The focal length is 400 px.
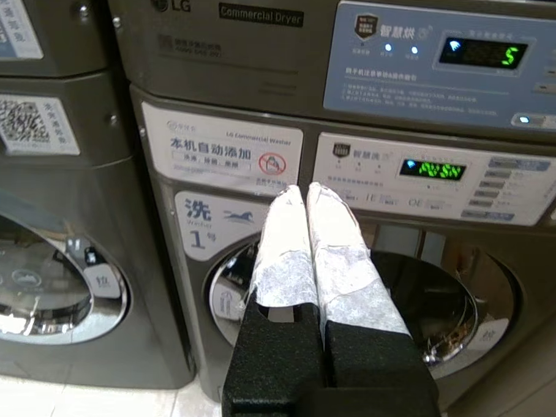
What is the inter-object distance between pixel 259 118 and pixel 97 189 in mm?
293

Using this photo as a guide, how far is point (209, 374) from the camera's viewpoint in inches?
39.21

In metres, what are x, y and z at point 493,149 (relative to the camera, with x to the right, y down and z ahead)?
(0.227, -0.062, 0.424)

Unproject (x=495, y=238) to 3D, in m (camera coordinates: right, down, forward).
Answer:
(0.285, 0.039, 0.526)

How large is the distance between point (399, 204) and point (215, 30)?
0.288 metres

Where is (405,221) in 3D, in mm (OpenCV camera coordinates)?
(162, 17, 513)

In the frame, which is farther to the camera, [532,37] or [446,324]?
[446,324]

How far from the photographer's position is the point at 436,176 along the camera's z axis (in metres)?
0.455

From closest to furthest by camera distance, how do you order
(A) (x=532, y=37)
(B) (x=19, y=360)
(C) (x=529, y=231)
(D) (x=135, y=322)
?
1. (A) (x=532, y=37)
2. (C) (x=529, y=231)
3. (D) (x=135, y=322)
4. (B) (x=19, y=360)

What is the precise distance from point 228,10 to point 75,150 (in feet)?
0.988

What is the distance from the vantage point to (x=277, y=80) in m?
0.393

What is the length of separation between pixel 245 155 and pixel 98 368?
874mm

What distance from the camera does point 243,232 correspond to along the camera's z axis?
22.34 inches

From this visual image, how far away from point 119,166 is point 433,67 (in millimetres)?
422

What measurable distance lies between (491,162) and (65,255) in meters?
0.667

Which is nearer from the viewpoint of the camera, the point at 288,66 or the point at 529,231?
the point at 288,66

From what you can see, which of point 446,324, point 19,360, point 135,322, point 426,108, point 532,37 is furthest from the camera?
point 19,360

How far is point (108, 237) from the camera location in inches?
25.85

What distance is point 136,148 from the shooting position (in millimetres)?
564

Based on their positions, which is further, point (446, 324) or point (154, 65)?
point (446, 324)

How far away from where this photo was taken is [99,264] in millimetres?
711

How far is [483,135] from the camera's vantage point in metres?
0.410

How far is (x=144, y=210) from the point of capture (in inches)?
25.36
